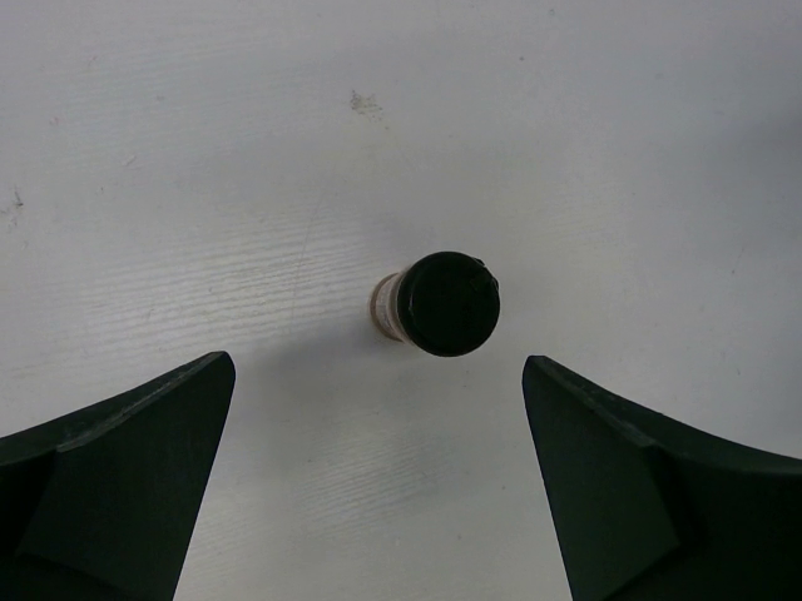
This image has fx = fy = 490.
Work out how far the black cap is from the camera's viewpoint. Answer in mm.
184 mm
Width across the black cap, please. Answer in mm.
39 mm
